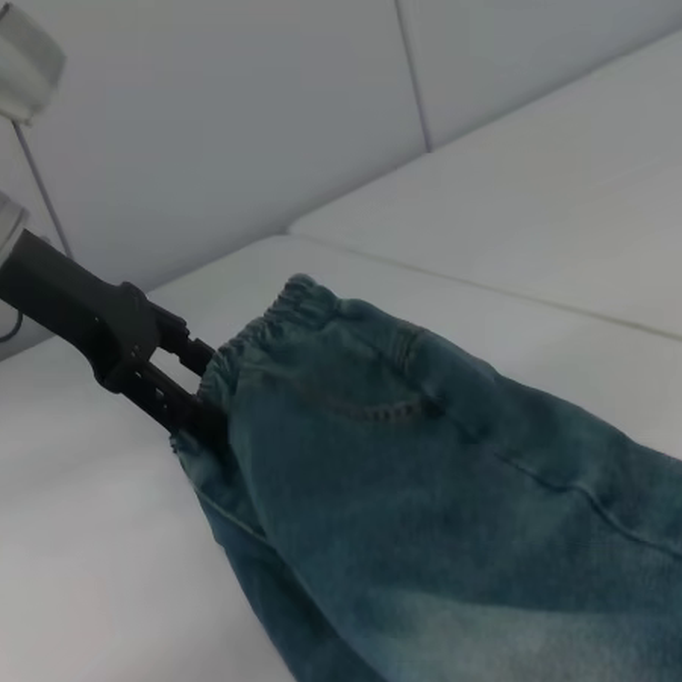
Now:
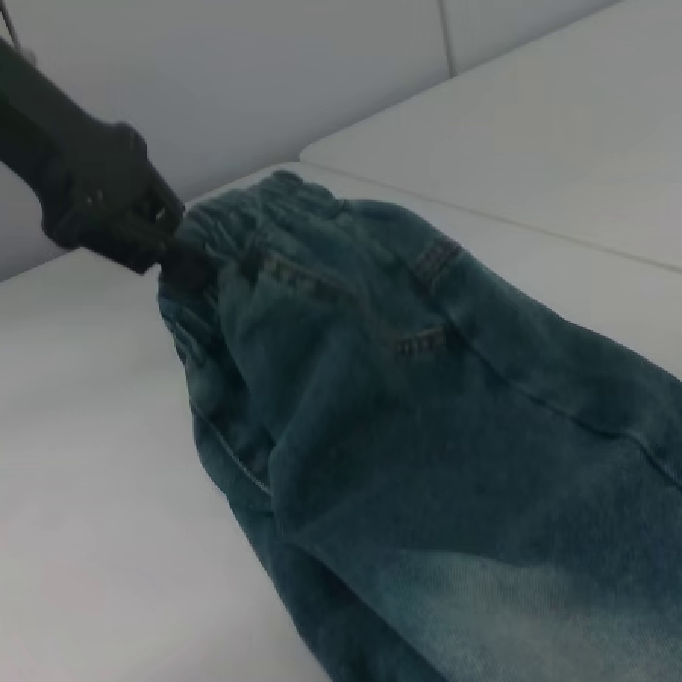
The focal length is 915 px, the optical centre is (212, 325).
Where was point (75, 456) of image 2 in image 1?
[82, 519]
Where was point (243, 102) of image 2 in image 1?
[234, 181]
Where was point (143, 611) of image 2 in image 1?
[147, 660]
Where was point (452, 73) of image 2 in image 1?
[429, 148]
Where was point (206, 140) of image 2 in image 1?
[200, 216]
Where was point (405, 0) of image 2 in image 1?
[382, 83]
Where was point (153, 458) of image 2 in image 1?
[155, 518]
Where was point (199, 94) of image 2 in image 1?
[192, 175]
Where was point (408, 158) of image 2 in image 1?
[389, 229]
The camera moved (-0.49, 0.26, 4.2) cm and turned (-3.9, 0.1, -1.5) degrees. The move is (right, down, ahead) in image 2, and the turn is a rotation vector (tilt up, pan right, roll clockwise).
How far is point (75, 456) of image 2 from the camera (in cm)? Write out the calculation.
In image 1: (82, 519)
Lens distortion: small
With the camera's turn undone = (82, 519) rotated by (3.9, -0.1, 1.5) degrees = (78, 451)
Disparity in y = 451 - 456 = -5 px, too small to triangulate
Depth by eye ≈ 49.9 cm
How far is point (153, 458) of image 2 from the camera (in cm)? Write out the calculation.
In image 1: (155, 518)
Lens distortion: small
With the camera's turn undone = (155, 518) rotated by (3.9, -0.1, 1.5) degrees = (150, 452)
Disparity in y = 452 - 458 = -6 px, too small to triangulate
Depth by eye ≈ 47.5 cm
